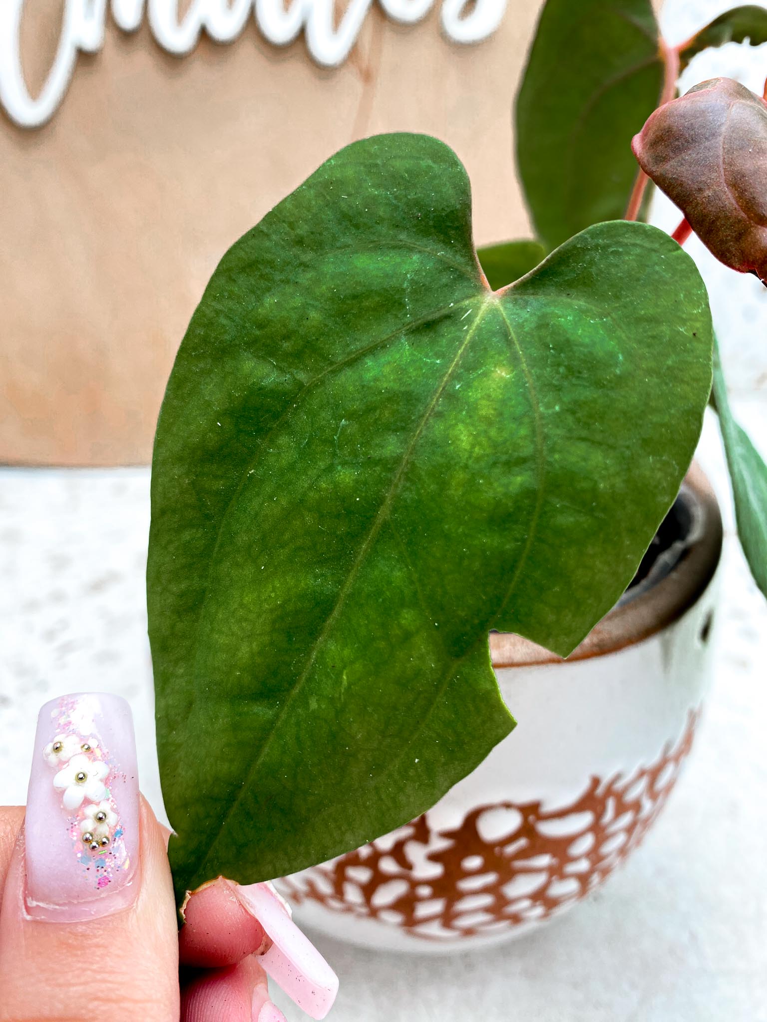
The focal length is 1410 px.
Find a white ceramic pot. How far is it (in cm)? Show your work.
Position in the image: (544, 774)
Endpoints: (385, 945), (720, 520)
Apparent size = √((720 - 385)² + (945 - 520)²) = 541 px
Physical size ≈ 9.8 cm
Depth = focal length · physical size / apparent size = 1410 · 9.8 / 541 = 25.5 cm
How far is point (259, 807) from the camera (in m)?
0.196
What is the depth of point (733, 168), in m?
0.201
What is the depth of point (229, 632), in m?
0.198
